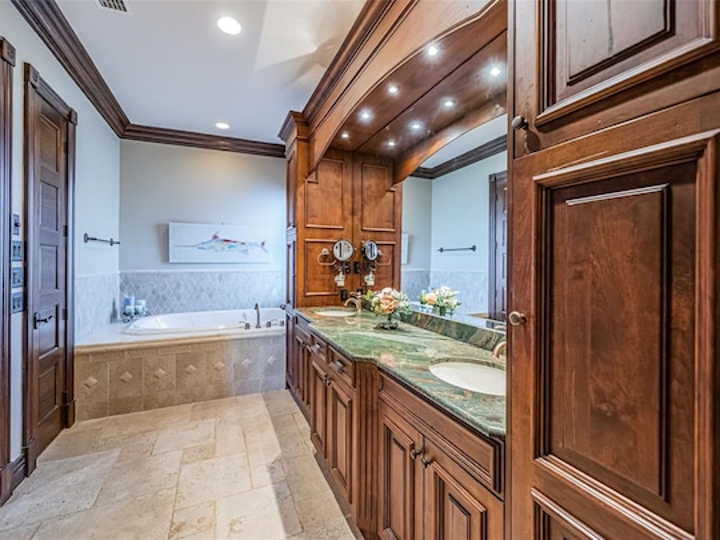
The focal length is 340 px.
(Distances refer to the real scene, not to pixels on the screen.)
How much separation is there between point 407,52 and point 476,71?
1.23 feet

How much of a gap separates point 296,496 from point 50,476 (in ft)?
4.93

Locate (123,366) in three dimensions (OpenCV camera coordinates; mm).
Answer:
(-1993, 807, 2798)

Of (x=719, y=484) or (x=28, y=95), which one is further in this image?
(x=28, y=95)

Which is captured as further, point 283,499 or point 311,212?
point 311,212

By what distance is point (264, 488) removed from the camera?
1929 mm

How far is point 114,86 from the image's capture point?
285 cm

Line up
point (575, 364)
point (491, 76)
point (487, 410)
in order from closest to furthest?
point (575, 364) < point (487, 410) < point (491, 76)

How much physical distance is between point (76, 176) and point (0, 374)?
1.69 meters

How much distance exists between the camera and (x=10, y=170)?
1.78m

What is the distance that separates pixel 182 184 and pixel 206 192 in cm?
27

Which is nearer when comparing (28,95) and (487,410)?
(487,410)

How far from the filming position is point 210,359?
310 centimetres

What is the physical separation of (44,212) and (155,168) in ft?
5.92

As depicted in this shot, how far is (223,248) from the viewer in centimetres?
409

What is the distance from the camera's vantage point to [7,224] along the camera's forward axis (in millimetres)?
1759

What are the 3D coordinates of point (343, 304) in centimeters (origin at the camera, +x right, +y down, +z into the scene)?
(-16, 33, 320)

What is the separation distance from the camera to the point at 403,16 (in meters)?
1.58

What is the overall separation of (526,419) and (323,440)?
151 cm

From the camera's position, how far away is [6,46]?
1737 mm

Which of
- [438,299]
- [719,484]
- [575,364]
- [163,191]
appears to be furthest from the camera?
[163,191]

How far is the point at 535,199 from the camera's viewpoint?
76 cm

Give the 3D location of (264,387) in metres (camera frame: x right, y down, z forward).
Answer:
(-0.95, 1.16, 3.33)
